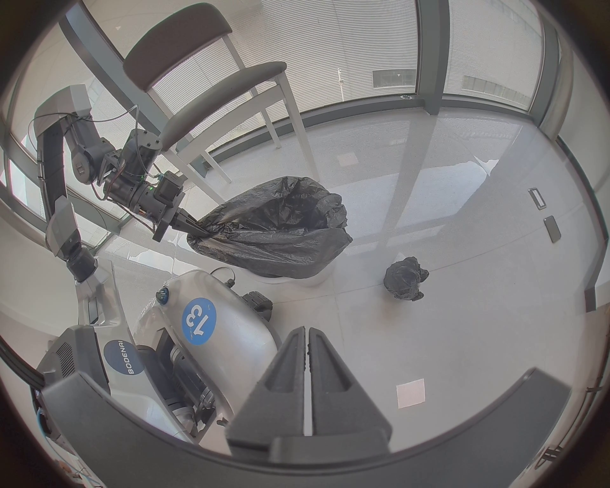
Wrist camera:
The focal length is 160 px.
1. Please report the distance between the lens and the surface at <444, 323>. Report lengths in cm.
35.0 centimeters
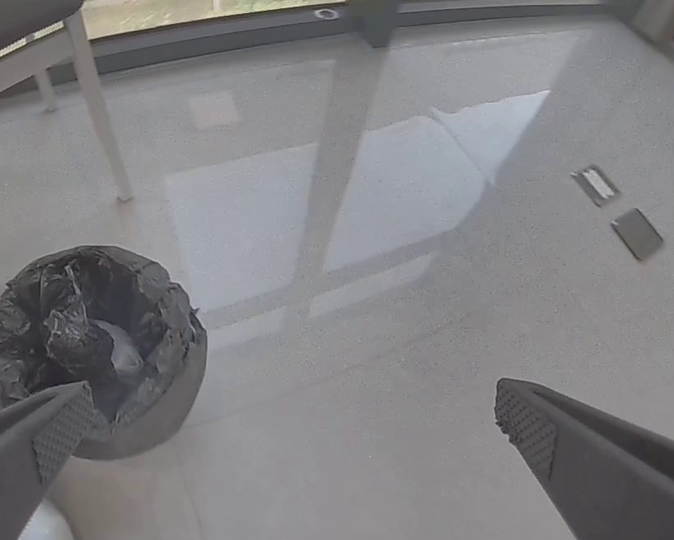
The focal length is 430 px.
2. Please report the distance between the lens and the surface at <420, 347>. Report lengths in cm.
75.2 centimeters
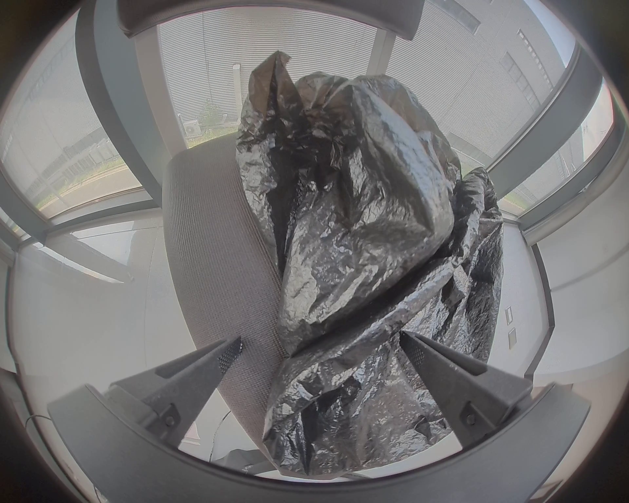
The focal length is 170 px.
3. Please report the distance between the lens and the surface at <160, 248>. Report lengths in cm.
49.9 centimeters
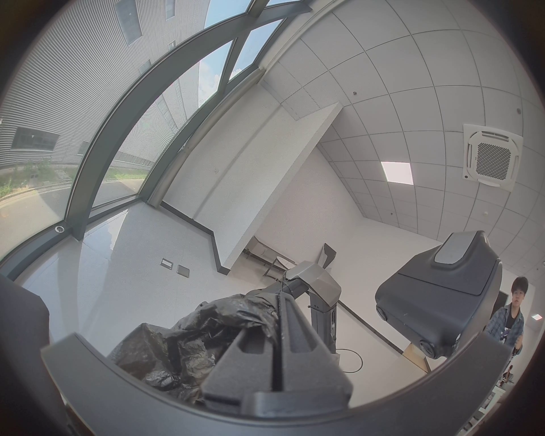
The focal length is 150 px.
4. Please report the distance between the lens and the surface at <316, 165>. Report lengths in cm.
337.3 centimeters
